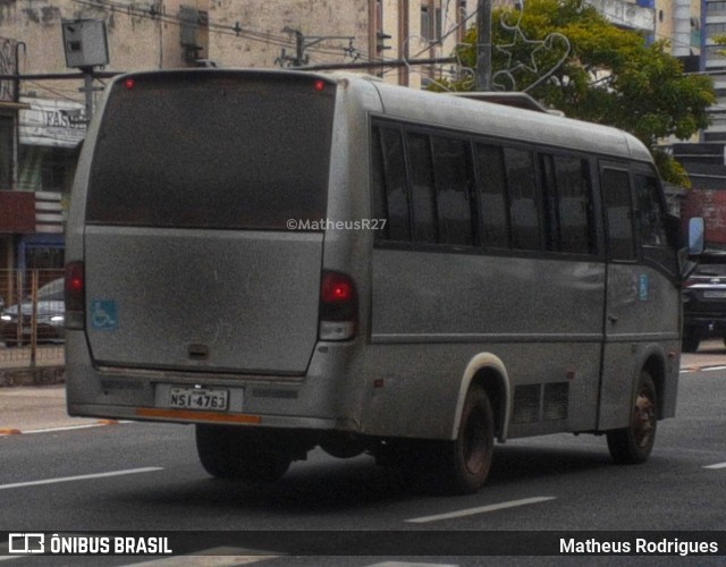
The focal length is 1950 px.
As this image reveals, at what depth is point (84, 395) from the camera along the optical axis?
12.2 metres

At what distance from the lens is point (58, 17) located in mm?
58250

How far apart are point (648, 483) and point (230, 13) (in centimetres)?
5441

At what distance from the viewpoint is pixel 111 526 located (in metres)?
11.0

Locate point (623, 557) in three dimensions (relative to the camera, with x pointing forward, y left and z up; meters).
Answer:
(10.05, -1.34, -1.41)

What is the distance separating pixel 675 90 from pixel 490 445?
124ft

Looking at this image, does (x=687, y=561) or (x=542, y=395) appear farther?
(x=542, y=395)

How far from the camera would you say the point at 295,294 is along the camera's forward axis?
1161 centimetres

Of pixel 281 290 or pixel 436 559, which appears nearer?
pixel 436 559

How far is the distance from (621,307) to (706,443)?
2.84 meters

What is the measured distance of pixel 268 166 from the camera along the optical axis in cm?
1184

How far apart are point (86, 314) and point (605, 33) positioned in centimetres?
3877

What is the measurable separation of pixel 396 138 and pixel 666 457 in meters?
5.27

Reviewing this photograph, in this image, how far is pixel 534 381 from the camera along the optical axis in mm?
13977

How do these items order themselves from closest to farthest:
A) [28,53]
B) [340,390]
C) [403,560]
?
1. [403,560]
2. [340,390]
3. [28,53]

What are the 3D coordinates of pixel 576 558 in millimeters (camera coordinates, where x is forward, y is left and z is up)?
(9969, -1090, -1403)

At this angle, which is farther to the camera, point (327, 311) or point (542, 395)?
point (542, 395)

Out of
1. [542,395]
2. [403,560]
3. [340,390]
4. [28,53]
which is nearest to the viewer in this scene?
[403,560]

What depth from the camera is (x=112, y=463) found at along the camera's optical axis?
49.5ft

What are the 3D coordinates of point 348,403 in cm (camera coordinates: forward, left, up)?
(1159, 8, -71)

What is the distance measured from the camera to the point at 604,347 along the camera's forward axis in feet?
49.3

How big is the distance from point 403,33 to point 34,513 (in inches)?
2151

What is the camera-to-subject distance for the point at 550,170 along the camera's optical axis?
14281 mm
